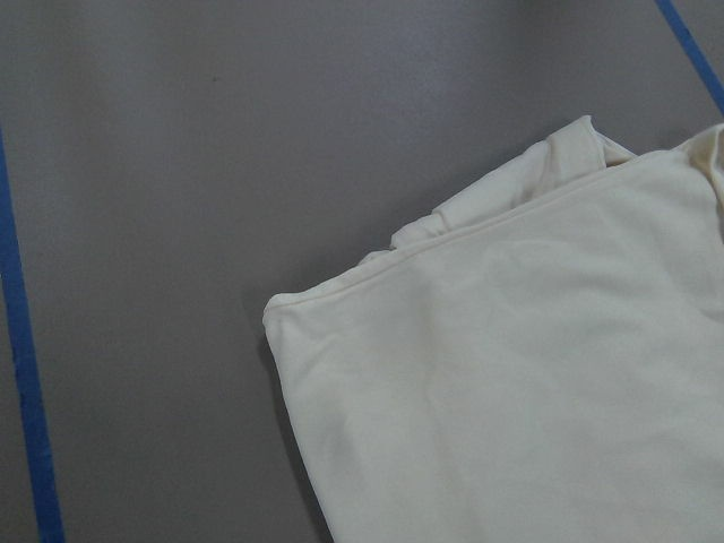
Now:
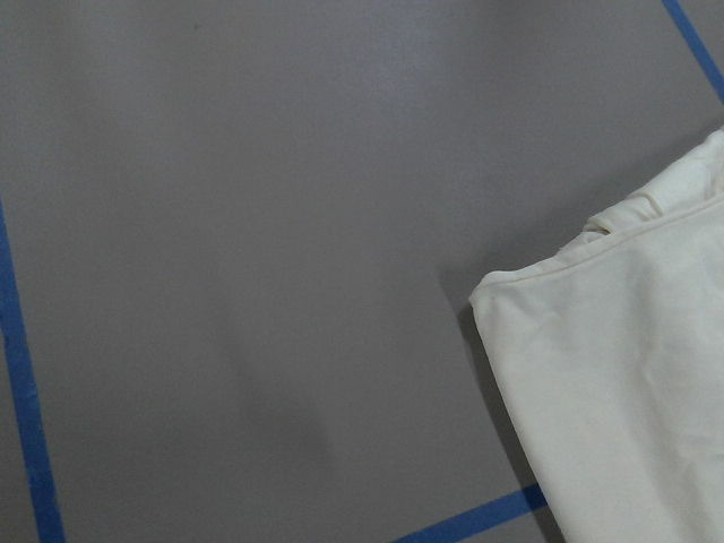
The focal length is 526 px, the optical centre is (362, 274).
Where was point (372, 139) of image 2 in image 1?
[389, 194]
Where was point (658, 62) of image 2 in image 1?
[681, 114]
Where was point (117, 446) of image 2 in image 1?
[129, 509]
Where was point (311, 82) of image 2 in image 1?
[329, 135]
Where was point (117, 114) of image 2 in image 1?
[135, 168]
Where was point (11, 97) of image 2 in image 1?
[32, 150]
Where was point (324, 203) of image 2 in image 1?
[340, 259]
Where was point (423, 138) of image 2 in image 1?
[441, 193]
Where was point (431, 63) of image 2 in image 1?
[449, 116]
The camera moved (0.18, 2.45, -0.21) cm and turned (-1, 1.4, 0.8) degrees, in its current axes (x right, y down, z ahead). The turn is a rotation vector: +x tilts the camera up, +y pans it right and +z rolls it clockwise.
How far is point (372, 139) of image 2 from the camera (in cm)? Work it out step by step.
Match in image 1: (389, 194)
Lens distortion: small
Corrected for the turn = (389, 194) rotated by (1, -1.4, -0.8) degrees = (375, 184)
Shift in y = 184 - 139 = 45 px
Pixels from centre = 184 - 274 = -90 px
Depth = (focal length * move down - pixels from centre * move ahead) / shift = (526 * 2.45 - (-90) * (-0.21)) / 45 = (1288.7 - 18.9) / 45 = 1269.8 / 45 = 28.2 cm
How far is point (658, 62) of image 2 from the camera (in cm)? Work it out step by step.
Match in image 1: (681, 114)
Lens distortion: small
Corrected for the turn = (681, 114) rotated by (1, -1.4, -0.8) degrees = (663, 102)
Shift in y = 102 - 62 = 40 px
Pixels from centre = 102 - 274 = -172 px
Depth = (focal length * move down - pixels from centre * move ahead) / shift = (526 * 2.45 - (-172) * (-0.21)) / 40 = (1288.7 - 36.12) / 40 = 1252.58 / 40 = 31.3 cm
